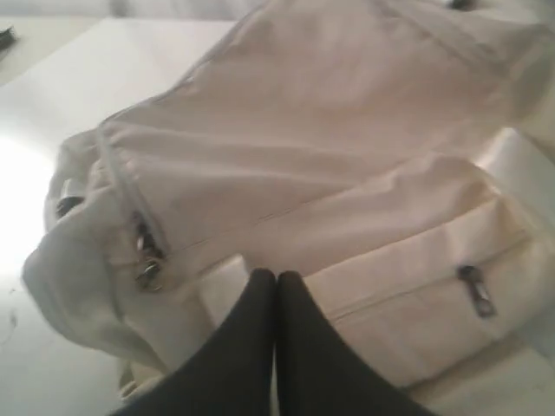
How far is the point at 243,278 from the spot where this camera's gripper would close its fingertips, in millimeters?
192

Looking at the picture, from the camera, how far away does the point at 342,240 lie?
1.077 ft

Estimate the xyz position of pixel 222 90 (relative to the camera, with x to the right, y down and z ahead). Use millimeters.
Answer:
(-47, -86, 371)

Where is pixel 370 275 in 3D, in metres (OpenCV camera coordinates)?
(0.066, 0.060, 0.301)

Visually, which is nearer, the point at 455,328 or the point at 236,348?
the point at 236,348

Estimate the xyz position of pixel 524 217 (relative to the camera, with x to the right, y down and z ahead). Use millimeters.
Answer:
(175, 20, 304)

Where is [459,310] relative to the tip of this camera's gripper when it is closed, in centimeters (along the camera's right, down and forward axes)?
(12.2, 4.9, 16.7)

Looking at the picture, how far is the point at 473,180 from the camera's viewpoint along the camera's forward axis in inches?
13.37

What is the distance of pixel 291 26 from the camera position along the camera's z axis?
1.281ft

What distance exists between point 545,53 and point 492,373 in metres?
0.215

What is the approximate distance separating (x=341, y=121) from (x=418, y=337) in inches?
7.82

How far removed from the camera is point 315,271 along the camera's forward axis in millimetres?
312

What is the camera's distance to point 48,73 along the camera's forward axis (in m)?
1.013

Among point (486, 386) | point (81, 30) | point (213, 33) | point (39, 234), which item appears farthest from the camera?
point (81, 30)

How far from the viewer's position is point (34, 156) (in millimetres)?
735

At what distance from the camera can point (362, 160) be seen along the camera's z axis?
387 millimetres

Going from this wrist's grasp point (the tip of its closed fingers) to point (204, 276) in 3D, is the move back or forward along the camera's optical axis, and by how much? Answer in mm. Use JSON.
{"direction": "forward", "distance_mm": 202}

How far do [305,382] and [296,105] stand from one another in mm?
346

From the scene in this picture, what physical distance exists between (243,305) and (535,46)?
0.944 ft

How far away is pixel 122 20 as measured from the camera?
3.730 ft

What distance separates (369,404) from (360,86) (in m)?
0.351

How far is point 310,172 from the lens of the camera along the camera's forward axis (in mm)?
376

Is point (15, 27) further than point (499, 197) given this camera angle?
Yes

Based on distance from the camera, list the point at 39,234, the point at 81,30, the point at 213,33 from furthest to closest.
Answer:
the point at 81,30 > the point at 213,33 > the point at 39,234

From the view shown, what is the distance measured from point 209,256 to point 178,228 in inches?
1.29

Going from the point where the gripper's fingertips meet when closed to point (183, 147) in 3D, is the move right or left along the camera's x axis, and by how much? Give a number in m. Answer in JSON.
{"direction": "left", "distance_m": 0.073}

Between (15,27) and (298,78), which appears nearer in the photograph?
(298,78)
